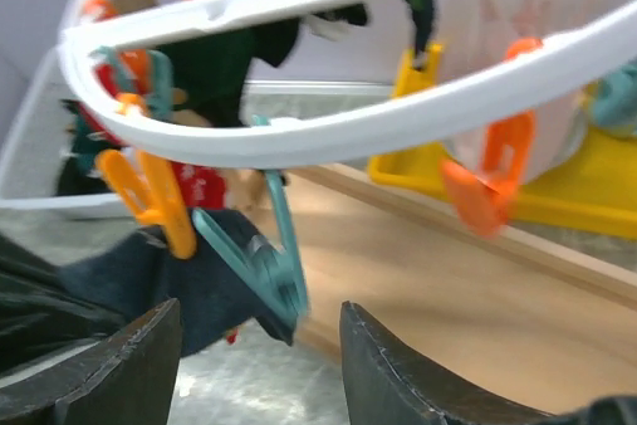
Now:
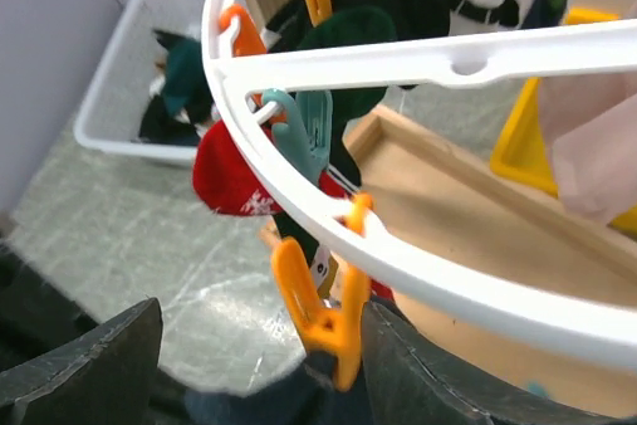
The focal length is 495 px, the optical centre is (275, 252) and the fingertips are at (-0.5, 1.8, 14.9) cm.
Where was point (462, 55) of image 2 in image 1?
[213, 9]
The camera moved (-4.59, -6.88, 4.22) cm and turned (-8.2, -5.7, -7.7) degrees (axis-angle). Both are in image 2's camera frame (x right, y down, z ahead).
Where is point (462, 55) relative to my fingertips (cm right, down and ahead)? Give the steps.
In image 1: (213, 9)
Lens distortion: small
Corrected for the turn = (213, 9) rotated by (8.2, 5.7, 7.7) degrees = (300, -88)
Disparity in x = 300 - 462 = -162 px
Pixels from centre = 300 - 275 = 25 px
Depth = (focal length * move right - pixels from centre * move ahead) / disparity = (495 * (-4.59) - 25 * 4.22) / (-162) = (-2272.05 - 105.5) / (-162) = -2377.55 / (-162) = 14.7 cm
Right of the camera = (x - centre x) * depth / focal length = (462 - 275) * 14.7 / 495 = 5.6 cm
Down from the camera = (y - centre y) * depth / focal length = (55 - 252) * 14.7 / 495 = -5.9 cm
Offset = (right, down, depth) - fingertips = (5.6, -5.9, 14.7) - (-0.5, 1.8, 14.9) = (6.1, -7.7, -0.2) cm
Would the fingertips close on that exact spot? no
